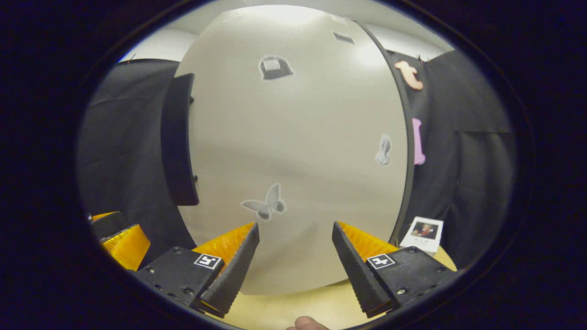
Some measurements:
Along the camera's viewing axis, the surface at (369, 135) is 0.19 m out.
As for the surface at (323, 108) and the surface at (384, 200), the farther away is the surface at (384, 200).
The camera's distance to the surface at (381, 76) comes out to 0.18 m.
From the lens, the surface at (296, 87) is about 0.16 m away.
